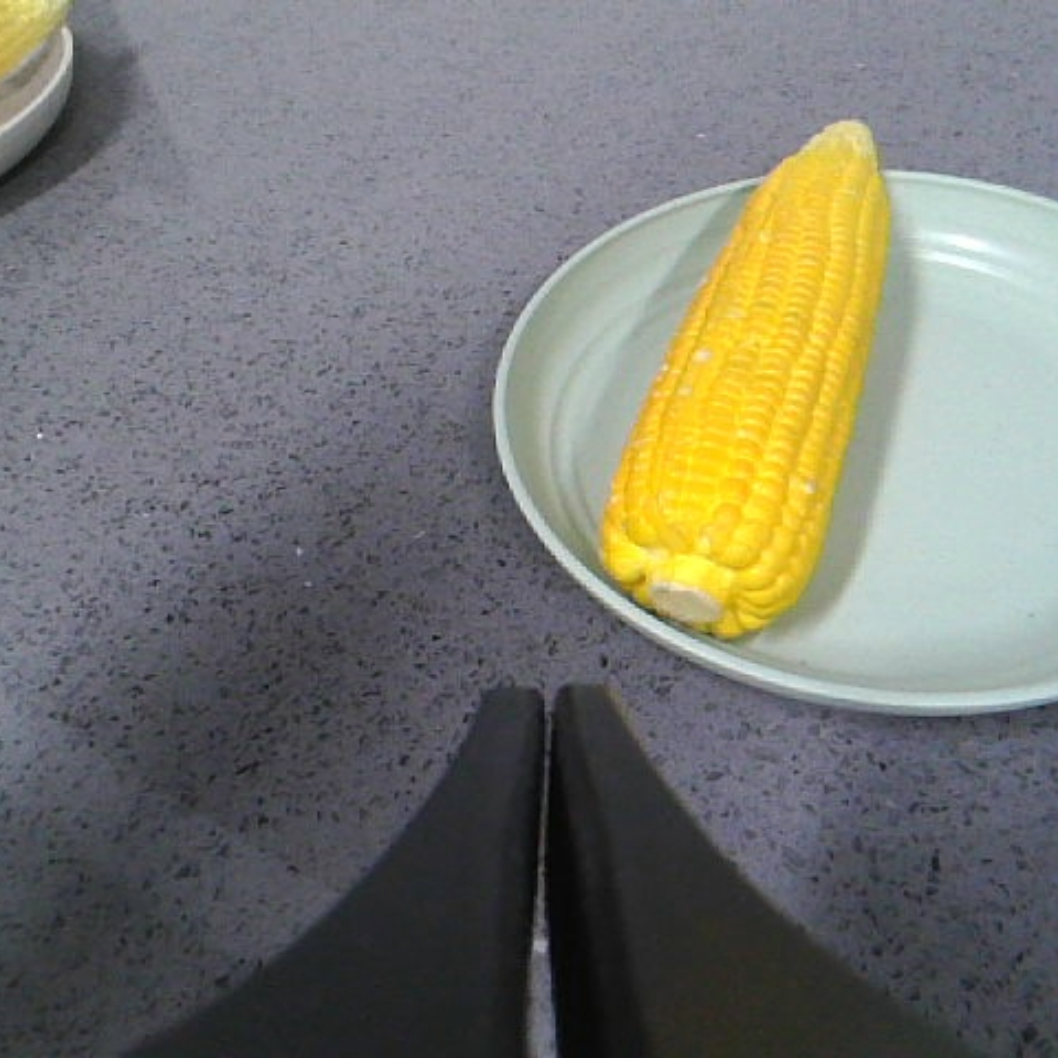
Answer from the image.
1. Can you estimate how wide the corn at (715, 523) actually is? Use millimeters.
around 48 mm
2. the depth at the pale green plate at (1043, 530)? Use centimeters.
around 27.7 cm
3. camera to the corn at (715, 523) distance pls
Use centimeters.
around 24.0 cm
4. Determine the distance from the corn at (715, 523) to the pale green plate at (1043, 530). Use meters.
around 0.095 m
